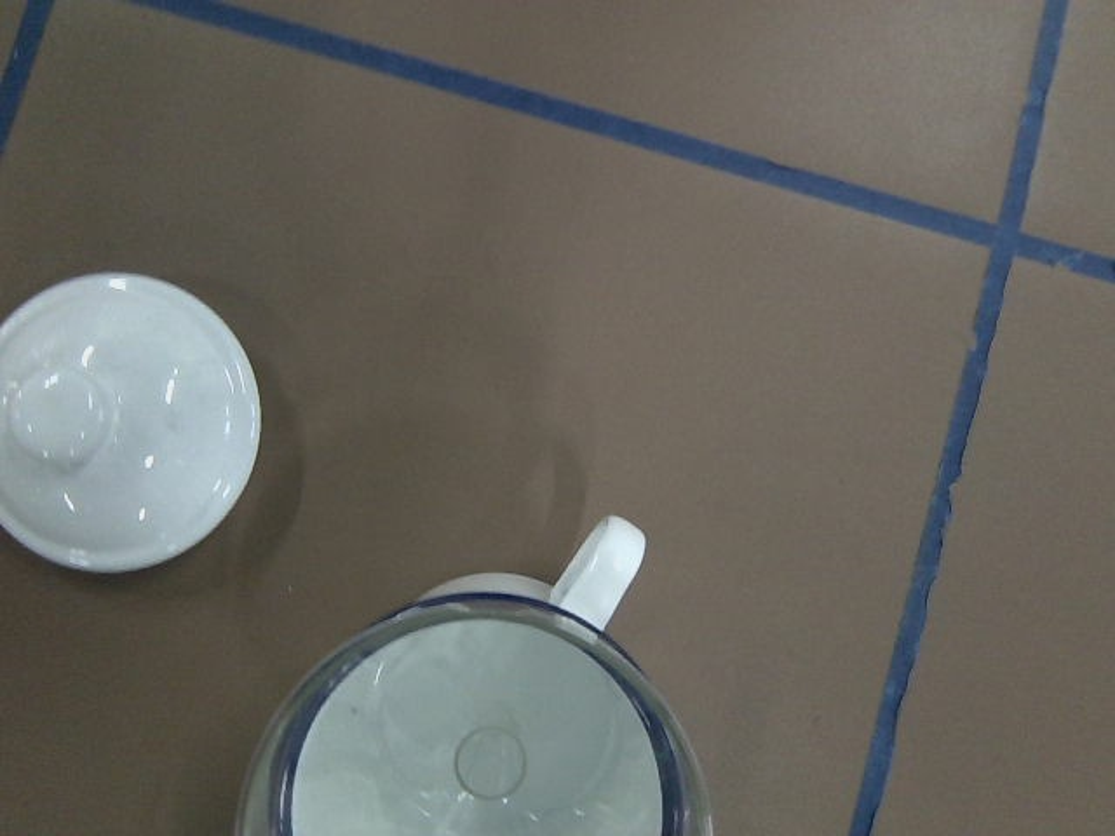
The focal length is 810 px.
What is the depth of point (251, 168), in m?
0.322
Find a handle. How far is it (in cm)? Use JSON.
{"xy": [598, 575], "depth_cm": 25.4}
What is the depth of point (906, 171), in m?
0.327
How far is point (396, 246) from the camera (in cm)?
32.1
